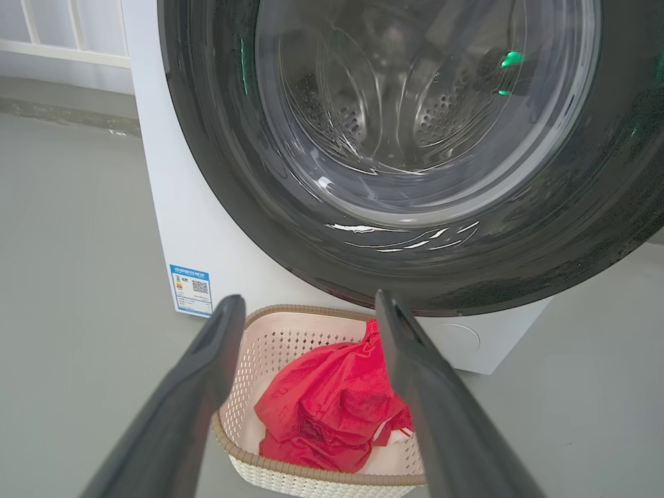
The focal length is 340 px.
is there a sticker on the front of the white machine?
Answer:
yes, there's a blue and white sticker near its lower left corner.
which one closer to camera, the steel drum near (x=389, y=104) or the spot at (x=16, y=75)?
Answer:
The steel drum near (x=389, y=104)
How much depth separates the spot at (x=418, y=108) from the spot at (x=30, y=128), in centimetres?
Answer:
64.6 centimetres
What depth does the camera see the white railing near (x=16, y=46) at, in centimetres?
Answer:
96.2 centimetres
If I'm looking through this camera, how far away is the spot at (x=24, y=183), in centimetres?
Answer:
79.7 centimetres
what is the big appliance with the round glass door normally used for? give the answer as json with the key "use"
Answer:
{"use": "washing clothes"}
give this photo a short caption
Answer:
red fabric in a basket below a washing machine
